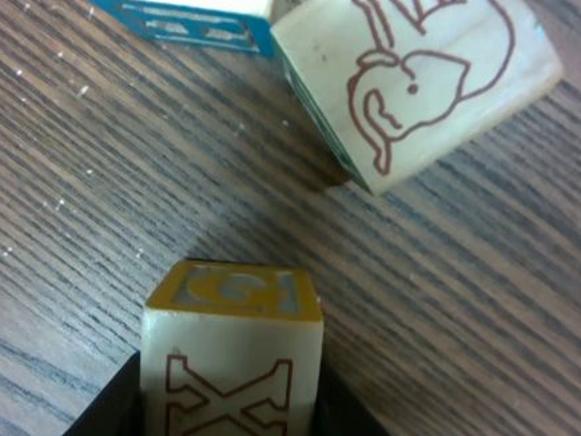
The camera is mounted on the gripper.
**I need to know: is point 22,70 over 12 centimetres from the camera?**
no

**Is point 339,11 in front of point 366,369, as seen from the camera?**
yes

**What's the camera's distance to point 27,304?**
10.2 centimetres

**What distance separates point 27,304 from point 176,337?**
5.5 centimetres

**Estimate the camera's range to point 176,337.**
7.2 centimetres

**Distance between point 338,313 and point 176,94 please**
6.1 centimetres

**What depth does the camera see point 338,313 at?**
10.1 centimetres

